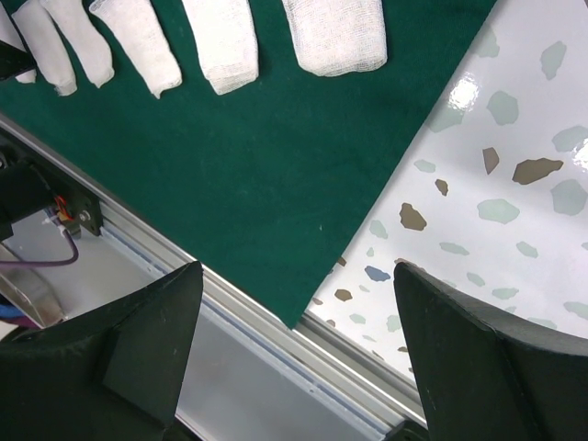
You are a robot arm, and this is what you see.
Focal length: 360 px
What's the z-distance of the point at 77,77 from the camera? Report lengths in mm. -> 315
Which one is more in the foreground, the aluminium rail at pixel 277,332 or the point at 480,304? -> point at 480,304
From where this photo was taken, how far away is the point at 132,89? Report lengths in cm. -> 28.5
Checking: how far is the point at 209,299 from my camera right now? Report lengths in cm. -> 41.1
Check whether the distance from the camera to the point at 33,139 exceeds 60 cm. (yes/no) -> no
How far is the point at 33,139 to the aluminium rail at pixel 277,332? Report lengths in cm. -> 37.3
